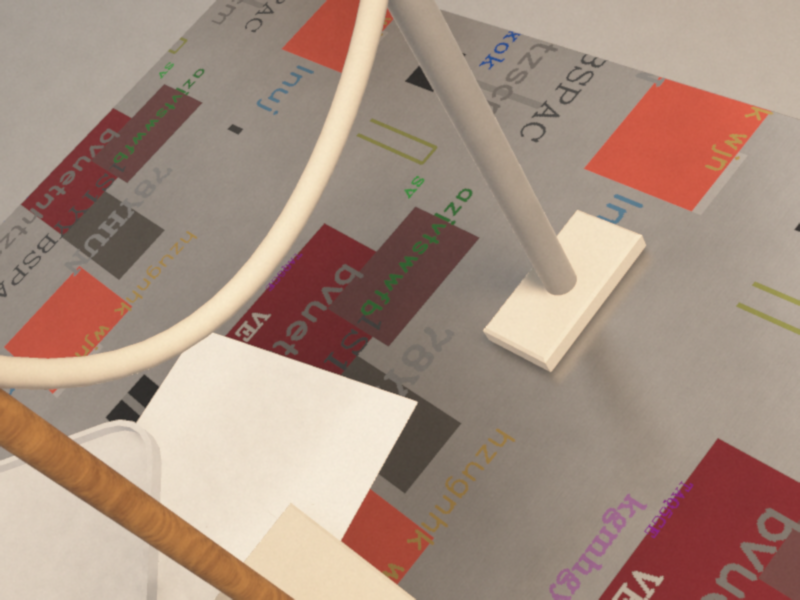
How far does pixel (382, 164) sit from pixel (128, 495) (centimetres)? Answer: Roughly 40.6 cm.
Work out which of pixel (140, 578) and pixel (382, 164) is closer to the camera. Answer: Pixel (140, 578).
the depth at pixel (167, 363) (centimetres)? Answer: Roughly 80.9 cm.
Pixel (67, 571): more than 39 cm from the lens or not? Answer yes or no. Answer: Yes.
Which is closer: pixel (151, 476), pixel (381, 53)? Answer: Pixel (151, 476).
